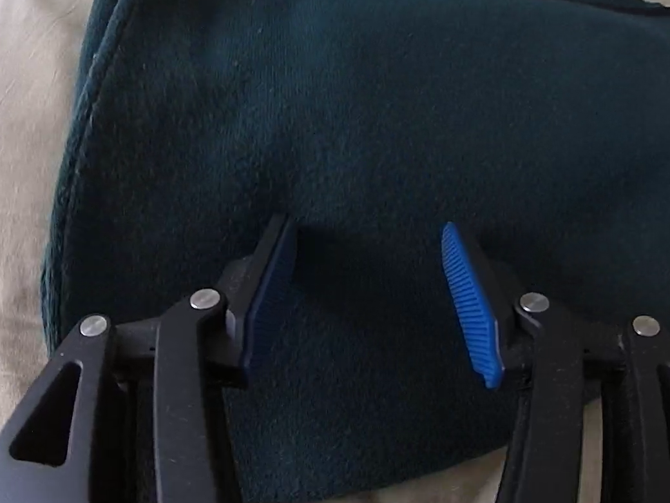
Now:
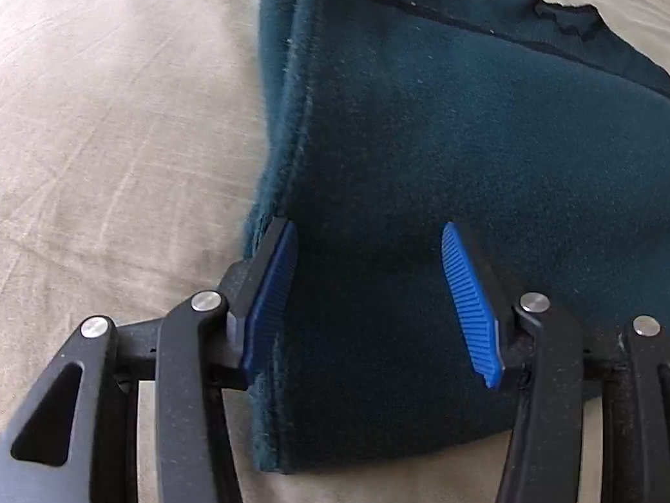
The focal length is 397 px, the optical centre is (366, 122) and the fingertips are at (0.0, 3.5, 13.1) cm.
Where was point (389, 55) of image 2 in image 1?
[208, 43]
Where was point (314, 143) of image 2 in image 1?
[90, 165]
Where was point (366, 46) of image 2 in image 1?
[181, 39]
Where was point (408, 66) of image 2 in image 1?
[227, 50]
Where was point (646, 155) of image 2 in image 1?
[588, 89]
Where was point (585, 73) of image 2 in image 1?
[493, 3]
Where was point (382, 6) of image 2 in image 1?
out of view
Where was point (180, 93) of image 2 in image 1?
[13, 137]
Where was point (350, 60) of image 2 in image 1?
[154, 63]
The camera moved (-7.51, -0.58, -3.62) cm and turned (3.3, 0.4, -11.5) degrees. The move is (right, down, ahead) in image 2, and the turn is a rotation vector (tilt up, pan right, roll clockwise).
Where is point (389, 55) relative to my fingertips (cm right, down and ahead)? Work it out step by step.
Match in image 1: (208, 43)
Lens distortion: small
With the camera's turn undone = (208, 43) rotated by (-3.3, -0.4, 11.5) degrees = (223, 36)
Shift in x = 223 - 389 = -166 px
Pixels from centre = 223 - 366 = -143 px
Depth = (focal length * move right - pixels from centre * move ahead) / shift = (397 * (-7.51) - (-143) * (-3.62)) / (-166) = (-2981.47 - 517.66) / (-166) = -3499.13 / (-166) = 21.1 cm
Right of the camera = (x - centre x) * depth / focal length = (389 - 366) * 21.1 / 397 = 1.2 cm
Down from the camera = (y - centre y) * depth / focal length = (55 - 122) * 21.1 / 397 = -3.6 cm
Offset = (right, down, depth) - fingertips = (1.2, -3.6, 21.1) - (0.0, 3.5, 13.1) = (1.2, -7.1, 8.0) cm
Between the fingers? no
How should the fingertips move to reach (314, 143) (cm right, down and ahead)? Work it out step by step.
Match in image 1: (90, 165)
Lens distortion: too large to triangulate
Estimated depth: about 14.8 cm
Right of the camera = (x - centre x) * depth / focal length = (314 - 366) * 14.8 / 397 = -1.9 cm
Down from the camera = (y - centre y) * depth / focal length = (143 - 122) * 14.8 / 397 = 0.8 cm
Offset = (right, down, depth) - fingertips = (-1.9, 0.8, 14.8) - (0.0, 3.5, 13.1) = (-1.9, -2.7, 1.7) cm
Between the fingers? no
